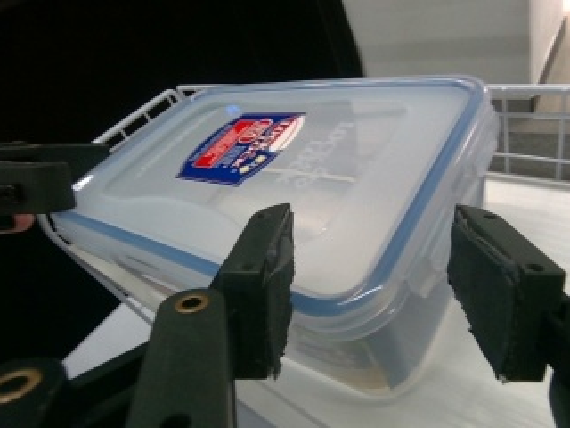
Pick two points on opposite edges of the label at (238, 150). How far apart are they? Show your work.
Actual size ≈ 5.4 cm
Edges: (197, 181), (289, 112)
Size in the image = √((289 - 197)² + (181 - 112)²) = 115 px
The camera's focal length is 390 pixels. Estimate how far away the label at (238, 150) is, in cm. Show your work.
Depth = focal length · actual size / size in the image = 390 · 5.4 / 115 = 18.3 cm
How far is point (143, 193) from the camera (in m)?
0.179
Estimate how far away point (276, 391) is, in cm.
36.2
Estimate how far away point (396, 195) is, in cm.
12.3
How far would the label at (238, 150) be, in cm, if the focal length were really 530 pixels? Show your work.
Depth = focal length · actual size / size in the image = 530 · 5.4 / 115 = 24.9 cm
